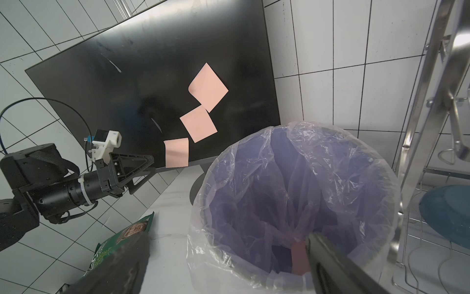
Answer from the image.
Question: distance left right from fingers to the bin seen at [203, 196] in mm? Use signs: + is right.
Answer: -42

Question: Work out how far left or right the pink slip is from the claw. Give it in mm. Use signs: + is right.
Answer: +140

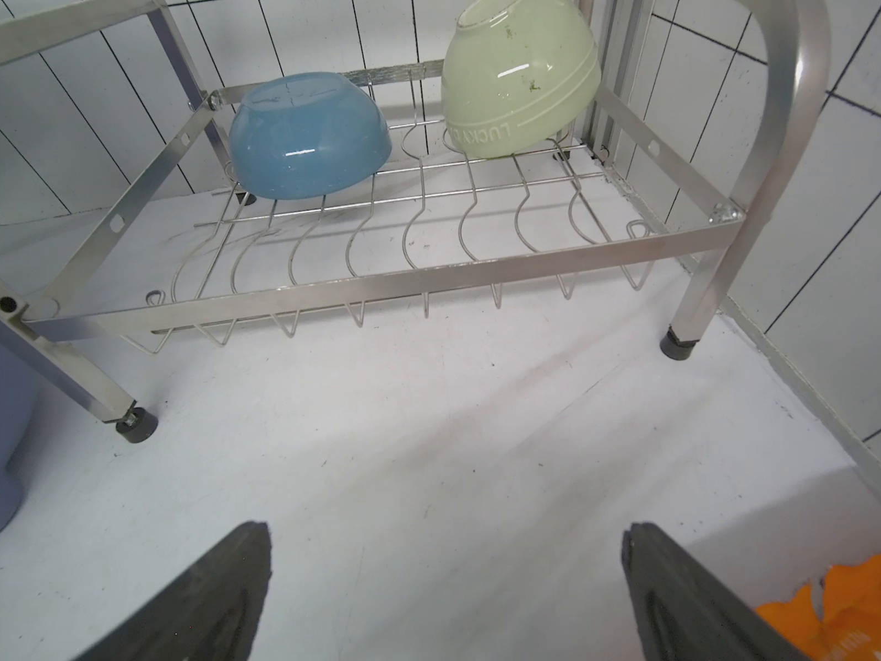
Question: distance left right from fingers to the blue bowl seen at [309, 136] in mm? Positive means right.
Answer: -90

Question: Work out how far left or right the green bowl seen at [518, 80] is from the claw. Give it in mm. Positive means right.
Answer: +39

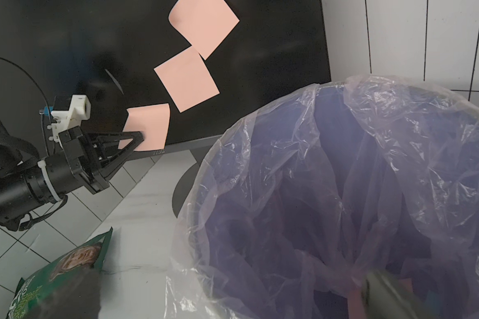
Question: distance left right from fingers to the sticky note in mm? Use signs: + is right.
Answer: -132

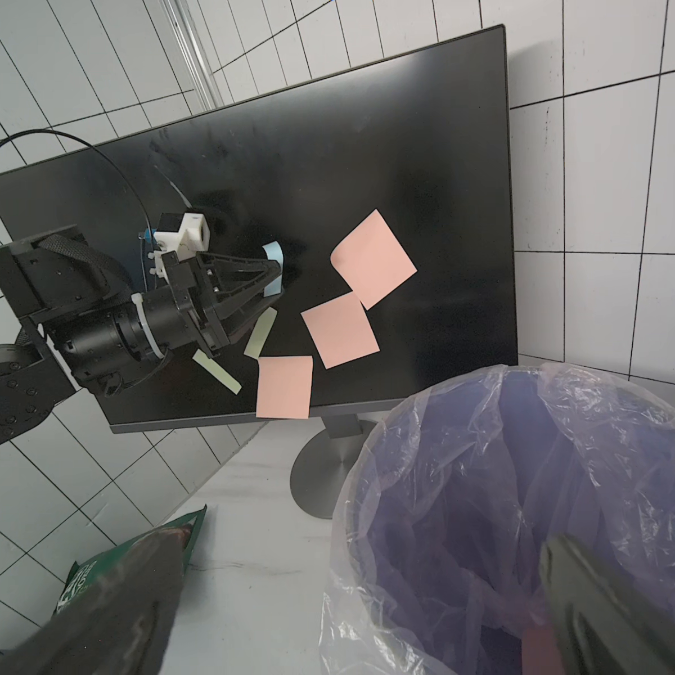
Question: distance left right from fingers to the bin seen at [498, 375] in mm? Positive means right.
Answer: +122

